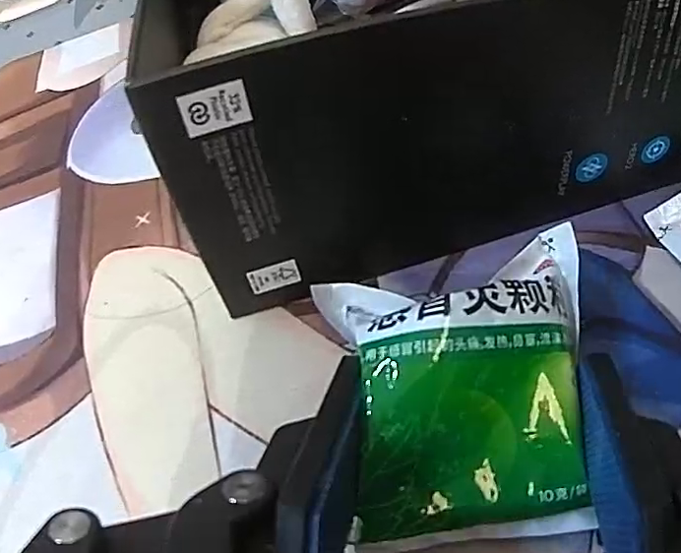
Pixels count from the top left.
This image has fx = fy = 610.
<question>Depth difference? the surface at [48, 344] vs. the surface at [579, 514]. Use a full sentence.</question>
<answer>In this image, the surface at [48, 344] is behind the surface at [579, 514] by roughly 5.3 centimeters.</answer>
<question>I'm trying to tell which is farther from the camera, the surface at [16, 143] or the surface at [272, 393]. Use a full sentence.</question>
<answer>Of the two, the surface at [16, 143] and the surface at [272, 393], the farther is the surface at [16, 143].</answer>
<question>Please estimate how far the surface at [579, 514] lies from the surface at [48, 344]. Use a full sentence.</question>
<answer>From the surface at [579, 514] to the surface at [48, 344] it is 14.3 centimeters.</answer>
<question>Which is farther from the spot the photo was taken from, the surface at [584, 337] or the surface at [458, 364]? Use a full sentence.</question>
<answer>Of the surface at [584, 337] and the surface at [458, 364], the more distant from the viewpoint is the surface at [584, 337].</answer>
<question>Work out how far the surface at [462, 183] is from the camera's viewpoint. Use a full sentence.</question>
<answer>From where the picture was taken, the surface at [462, 183] is about 13.7 centimeters away.</answer>
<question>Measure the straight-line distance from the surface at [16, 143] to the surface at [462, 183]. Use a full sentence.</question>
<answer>The distance of the surface at [16, 143] from the surface at [462, 183] is about 18.9 centimeters.</answer>
